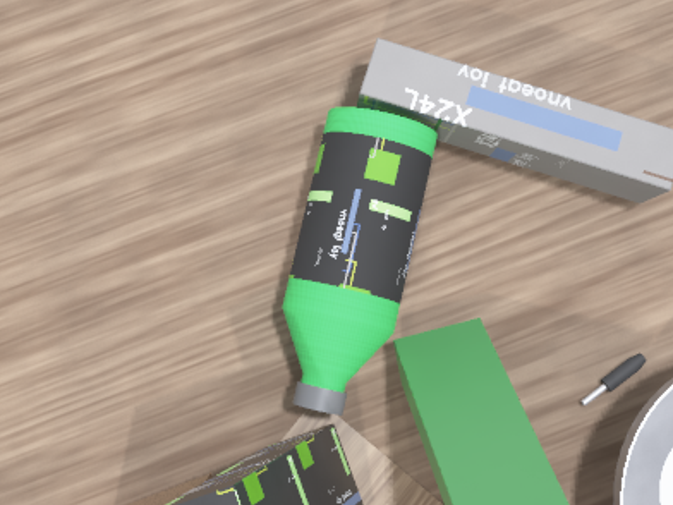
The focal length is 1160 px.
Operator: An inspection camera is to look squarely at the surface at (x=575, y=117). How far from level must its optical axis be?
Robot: 90°
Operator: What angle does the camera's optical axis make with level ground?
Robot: 85°
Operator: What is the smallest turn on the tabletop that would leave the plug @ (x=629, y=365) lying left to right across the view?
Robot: 37°
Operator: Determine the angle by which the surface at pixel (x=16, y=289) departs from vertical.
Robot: 90°
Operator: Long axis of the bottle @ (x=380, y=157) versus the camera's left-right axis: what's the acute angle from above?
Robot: 77°
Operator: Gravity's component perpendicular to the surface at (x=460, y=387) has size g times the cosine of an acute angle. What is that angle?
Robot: 50°
